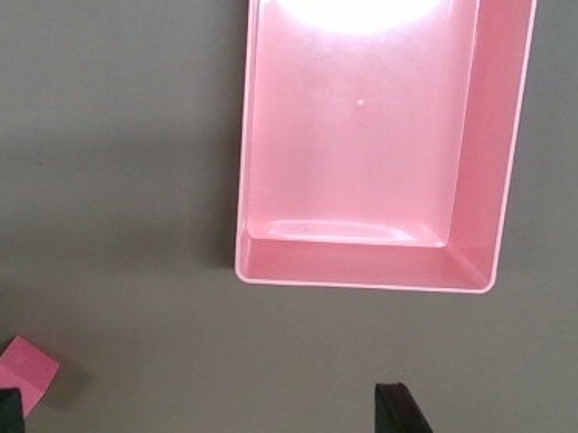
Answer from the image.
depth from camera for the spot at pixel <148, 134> about 608 mm
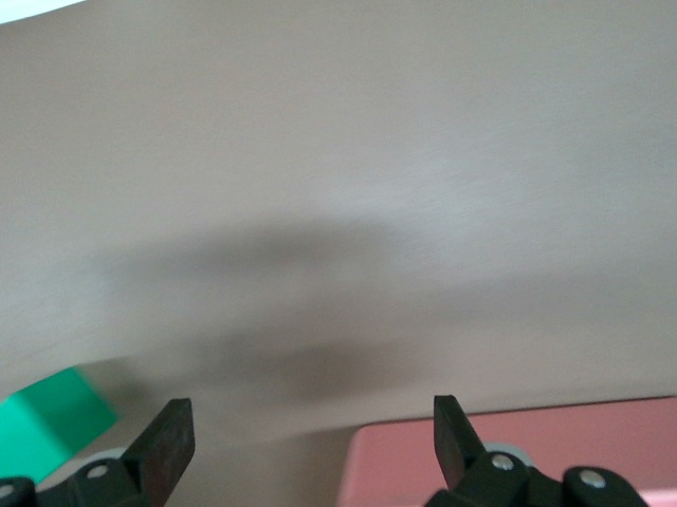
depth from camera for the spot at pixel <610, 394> about 265 mm
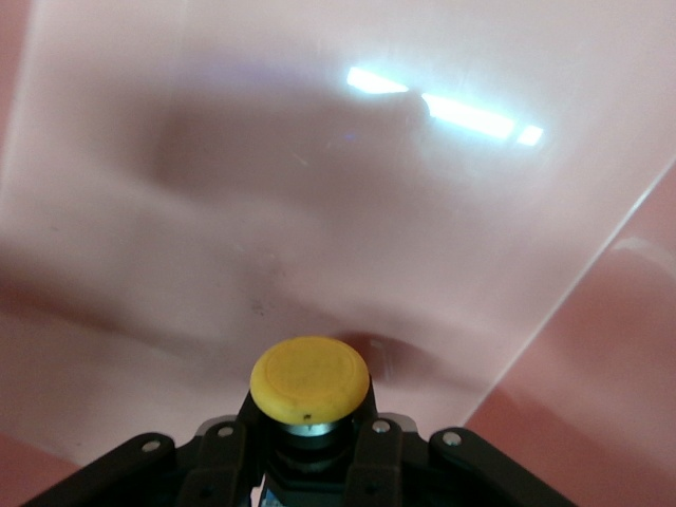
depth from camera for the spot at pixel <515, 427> about 153 mm
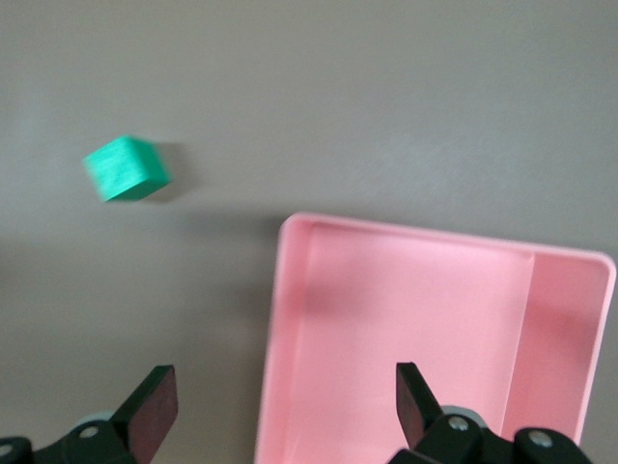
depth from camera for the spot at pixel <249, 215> about 404 mm
